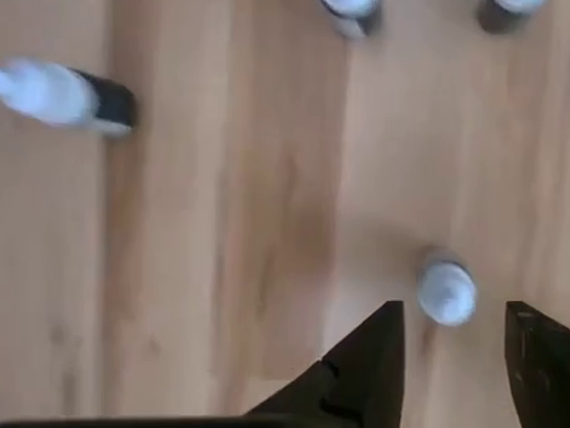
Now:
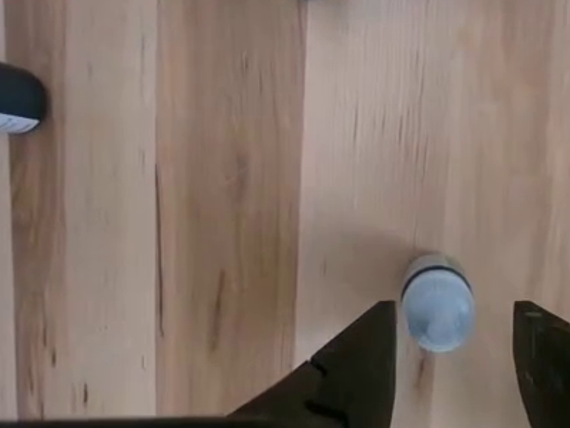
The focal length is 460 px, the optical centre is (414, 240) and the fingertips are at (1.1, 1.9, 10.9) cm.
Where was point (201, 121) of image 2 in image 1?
[260, 132]
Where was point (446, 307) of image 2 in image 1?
[451, 292]
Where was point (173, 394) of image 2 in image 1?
[226, 350]
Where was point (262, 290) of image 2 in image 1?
[303, 269]
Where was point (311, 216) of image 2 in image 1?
[346, 211]
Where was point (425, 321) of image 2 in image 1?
[434, 302]
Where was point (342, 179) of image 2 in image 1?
[372, 182]
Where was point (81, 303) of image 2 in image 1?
[154, 274]
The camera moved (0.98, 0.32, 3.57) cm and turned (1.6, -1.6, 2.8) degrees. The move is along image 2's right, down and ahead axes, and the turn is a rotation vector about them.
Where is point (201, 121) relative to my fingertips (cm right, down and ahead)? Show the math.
In image 1: (260, 132)
Lens distortion: small
With the camera's turn undone = (260, 132) rotated by (-1.6, 1.6, -2.8) degrees = (270, 154)
Parallax in x = 270 - 201 = 69 px
Pixels from centre = 270 - 414 = -144 px
Depth = (focal length · move right - pixels from centre · move ahead) / parallax = (460 · 0.98 - (-144) · 3.57) / 69 = (450.8 - (-514.08)) / 69 = 964.88 / 69 = 14.0 cm
Right of the camera = (x - centre x) · depth / focal length = (201 - 414) · 14.0 / 460 = -6.5 cm
Down from the camera = (y - centre y) · depth / focal length = (121 - 240) · 14.0 / 460 = -3.6 cm
Offset = (right, down, depth) - fingertips = (-6.5, -3.6, 14.0) - (1.1, 1.9, 10.9) = (-7.6, -5.5, 3.1) cm
Between the fingers? no
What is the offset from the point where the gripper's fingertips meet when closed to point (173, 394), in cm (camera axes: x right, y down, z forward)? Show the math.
In image 1: (226, 350)
Lens distortion: small
With the camera's turn undone = (226, 350) rotated by (-1.6, 1.6, -2.8) degrees = (245, 371)
Parallax in x = 245 - 173 = 72 px
Pixels from centre = 245 - 414 = -169 px
Depth = (focal length · move right - pixels from centre · move ahead) / parallax = (460 · 0.98 - (-169) · 3.57) / 72 = (450.8 - (-603.33)) / 72 = 1054.13 / 72 = 14.6 cm
Right of the camera = (x - centre x) · depth / focal length = (173 - 414) · 14.6 / 460 = -7.6 cm
Down from the camera = (y - centre y) · depth / focal length = (394 - 240) · 14.6 / 460 = 4.9 cm
Offset = (right, down, depth) - fingertips = (-7.6, 4.9, 14.6) - (1.1, 1.9, 10.9) = (-8.7, 3.0, 3.7) cm
Between the fingers? no
